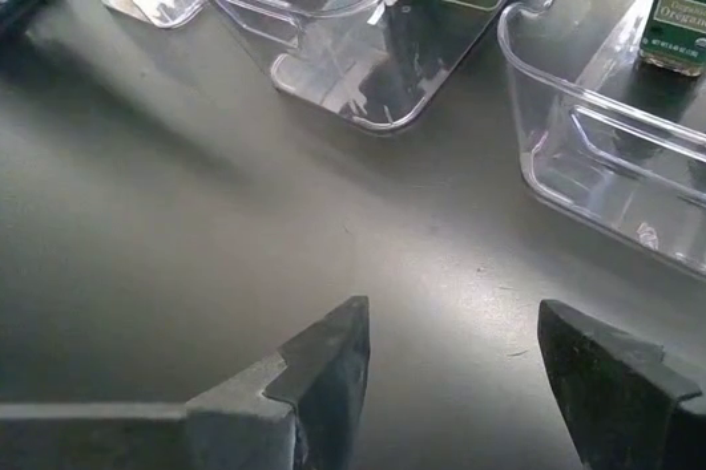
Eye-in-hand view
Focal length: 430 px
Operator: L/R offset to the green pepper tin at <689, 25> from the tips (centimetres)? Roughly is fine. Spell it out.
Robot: fifteen centimetres to the right
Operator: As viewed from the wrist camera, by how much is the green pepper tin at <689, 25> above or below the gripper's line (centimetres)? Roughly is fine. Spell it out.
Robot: nine centimetres up
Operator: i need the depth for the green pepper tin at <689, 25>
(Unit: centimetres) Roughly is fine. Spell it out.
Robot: twenty-five centimetres
